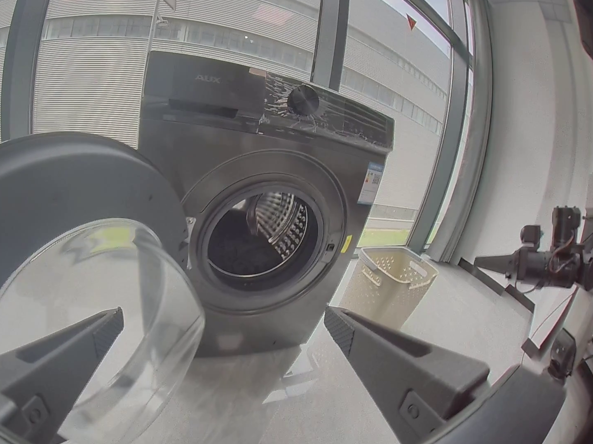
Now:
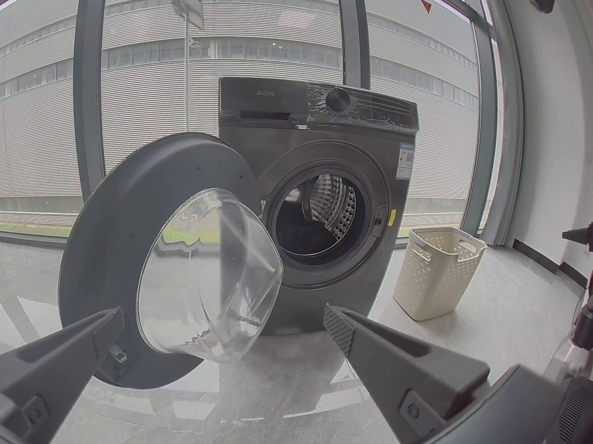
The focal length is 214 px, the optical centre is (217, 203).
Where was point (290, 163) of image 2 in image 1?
[232, 174]
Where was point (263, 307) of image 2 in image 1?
[175, 366]
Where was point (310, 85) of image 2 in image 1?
[270, 76]
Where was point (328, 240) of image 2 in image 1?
[272, 260]
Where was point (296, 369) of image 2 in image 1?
[228, 397]
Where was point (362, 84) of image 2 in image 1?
[332, 89]
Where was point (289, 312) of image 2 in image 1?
[222, 336]
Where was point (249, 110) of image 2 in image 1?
[184, 99]
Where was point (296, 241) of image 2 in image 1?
[234, 260]
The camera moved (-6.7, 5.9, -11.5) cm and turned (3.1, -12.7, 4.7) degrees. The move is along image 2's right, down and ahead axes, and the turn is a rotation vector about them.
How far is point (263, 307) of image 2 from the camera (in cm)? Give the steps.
Same point in image 1: (175, 366)
Lens distortion: too large to triangulate
Depth: about 36.6 cm
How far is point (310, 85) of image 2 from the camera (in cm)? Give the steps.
Same point in image 1: (270, 76)
Lens distortion: too large to triangulate
Depth: about 45.4 cm
